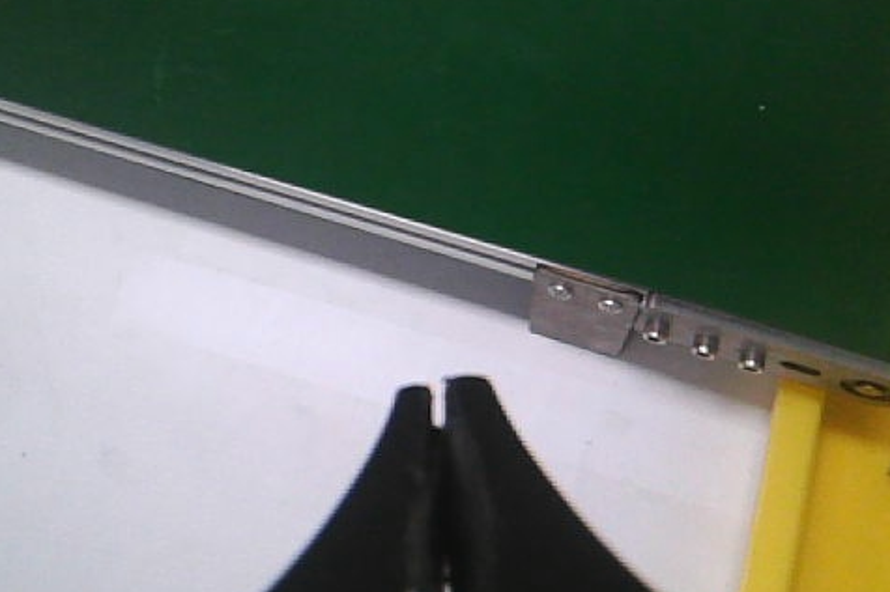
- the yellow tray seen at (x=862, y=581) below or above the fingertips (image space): Below.
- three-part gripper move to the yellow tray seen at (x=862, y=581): 135 millimeters to the right; 150 millimeters down; 143 millimeters forward.
